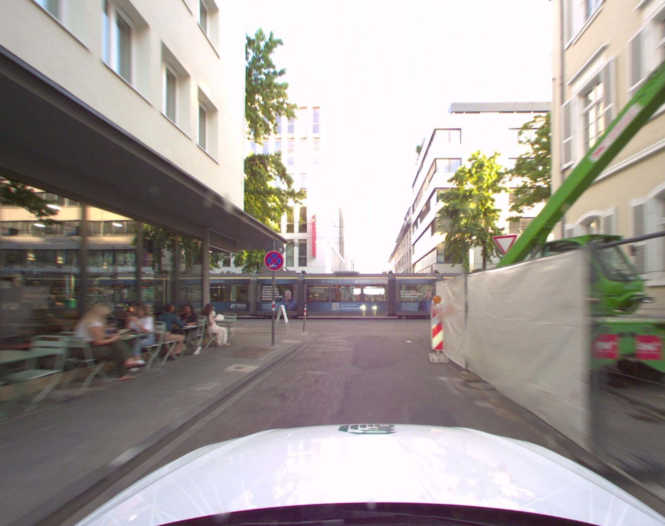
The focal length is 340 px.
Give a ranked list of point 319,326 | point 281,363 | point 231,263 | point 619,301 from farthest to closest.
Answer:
point 231,263 > point 319,326 > point 281,363 > point 619,301

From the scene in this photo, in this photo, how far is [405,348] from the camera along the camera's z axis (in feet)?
33.3

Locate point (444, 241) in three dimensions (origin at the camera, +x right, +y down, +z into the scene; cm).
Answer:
(1050, -191, 3122)

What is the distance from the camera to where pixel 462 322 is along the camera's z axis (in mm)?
6407

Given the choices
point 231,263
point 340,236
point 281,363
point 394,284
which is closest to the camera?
point 281,363

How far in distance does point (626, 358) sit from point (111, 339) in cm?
855

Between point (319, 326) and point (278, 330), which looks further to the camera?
point (319, 326)

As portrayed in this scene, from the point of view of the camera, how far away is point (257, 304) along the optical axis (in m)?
25.2

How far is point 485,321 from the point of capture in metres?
4.87

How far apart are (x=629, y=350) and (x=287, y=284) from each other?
21.7 metres

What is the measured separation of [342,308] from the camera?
80.3 feet

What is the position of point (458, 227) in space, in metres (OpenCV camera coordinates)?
(10.64, -2.87, 28.32)

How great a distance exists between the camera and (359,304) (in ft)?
79.9

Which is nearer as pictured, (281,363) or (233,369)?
(233,369)

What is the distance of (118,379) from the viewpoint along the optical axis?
19.9 feet

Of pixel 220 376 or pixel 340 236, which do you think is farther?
pixel 340 236

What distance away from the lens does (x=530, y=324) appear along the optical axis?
363 cm

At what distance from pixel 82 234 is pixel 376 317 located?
74.1ft

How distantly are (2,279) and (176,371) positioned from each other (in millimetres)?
3006

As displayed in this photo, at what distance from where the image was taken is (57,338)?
19.9ft

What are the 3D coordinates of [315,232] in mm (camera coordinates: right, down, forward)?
(-1594, -2977, 35225)

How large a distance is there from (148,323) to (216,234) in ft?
16.1

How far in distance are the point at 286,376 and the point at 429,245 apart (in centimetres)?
3436
